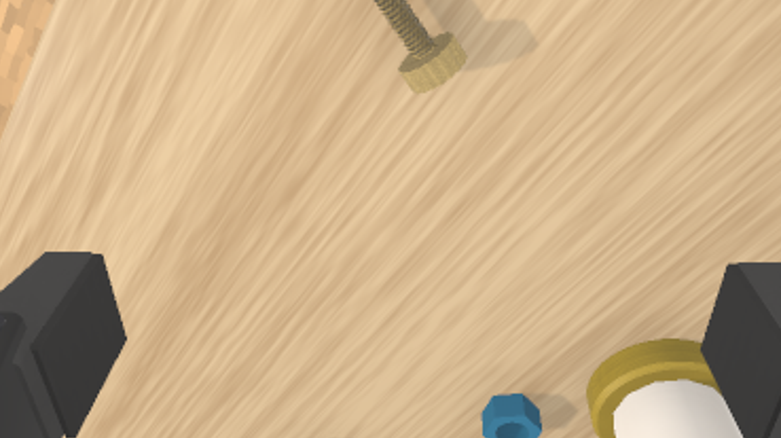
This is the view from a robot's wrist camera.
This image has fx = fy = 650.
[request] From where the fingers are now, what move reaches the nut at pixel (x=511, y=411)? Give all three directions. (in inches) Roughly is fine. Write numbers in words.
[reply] Two inches to the right, ten inches down and eight inches forward.
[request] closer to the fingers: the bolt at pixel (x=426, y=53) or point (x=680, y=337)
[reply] The bolt at pixel (x=426, y=53).
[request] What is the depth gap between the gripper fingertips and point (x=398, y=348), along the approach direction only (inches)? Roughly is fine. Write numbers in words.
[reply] Eight inches.
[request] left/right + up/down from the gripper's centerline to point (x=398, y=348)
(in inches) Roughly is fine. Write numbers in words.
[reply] Zero inches to the left and nine inches down.
